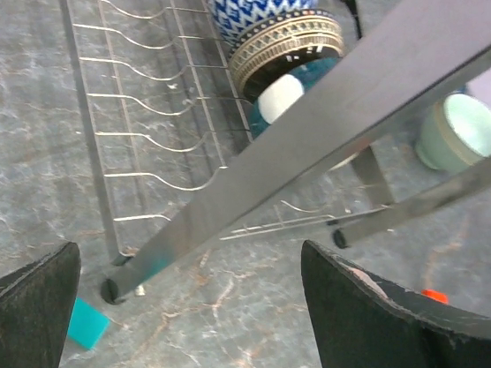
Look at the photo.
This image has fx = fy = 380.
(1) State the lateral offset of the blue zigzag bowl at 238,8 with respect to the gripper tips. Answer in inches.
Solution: right: 1.9
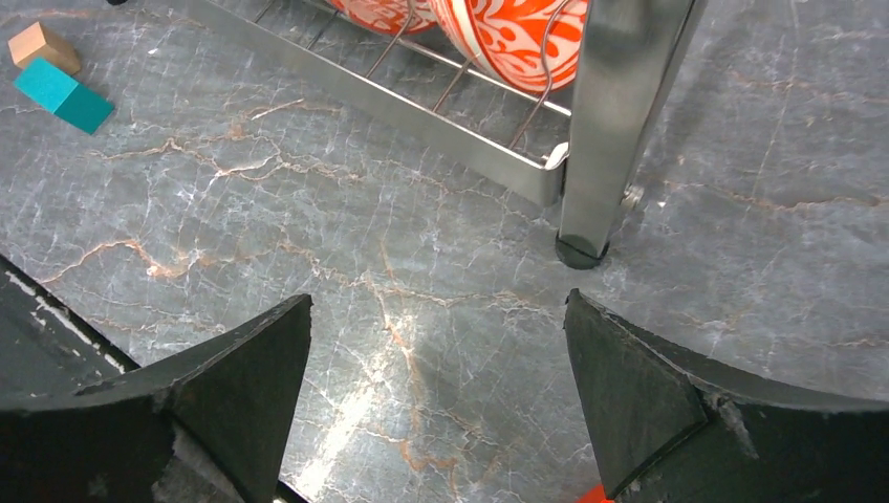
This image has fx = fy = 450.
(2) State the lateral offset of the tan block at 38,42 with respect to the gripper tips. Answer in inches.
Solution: left: 10.4
